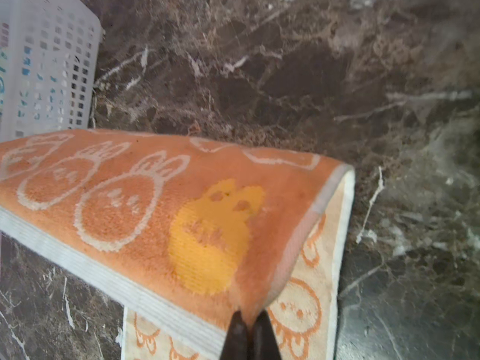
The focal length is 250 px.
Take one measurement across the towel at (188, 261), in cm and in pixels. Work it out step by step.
Actual size ≈ 21.8 cm
Edge pixels: (11, 236), (337, 282)
Apparent size = √((337 − 11)² + (282 − 236)²) = 329 px
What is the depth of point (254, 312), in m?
0.085
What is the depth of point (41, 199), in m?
0.145
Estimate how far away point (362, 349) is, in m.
0.191
